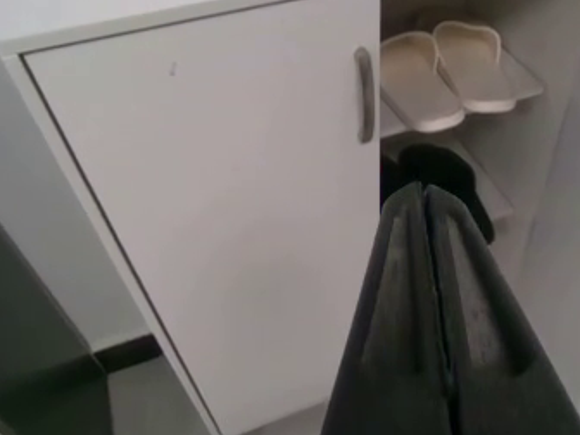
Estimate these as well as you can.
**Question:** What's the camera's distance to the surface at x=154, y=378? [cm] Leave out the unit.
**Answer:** 97.1

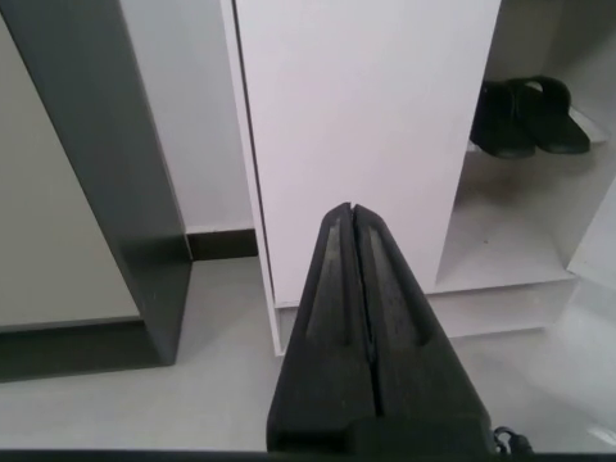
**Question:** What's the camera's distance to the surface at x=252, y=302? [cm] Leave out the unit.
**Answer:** 75.1

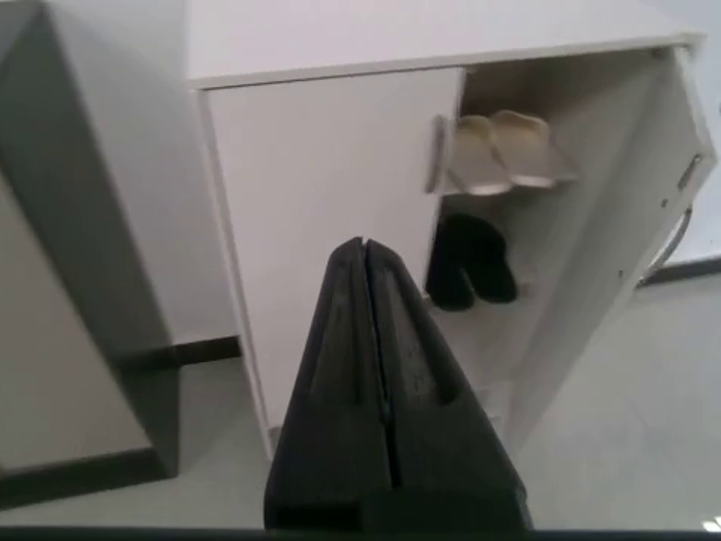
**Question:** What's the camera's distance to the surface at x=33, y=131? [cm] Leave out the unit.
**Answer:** 44.8

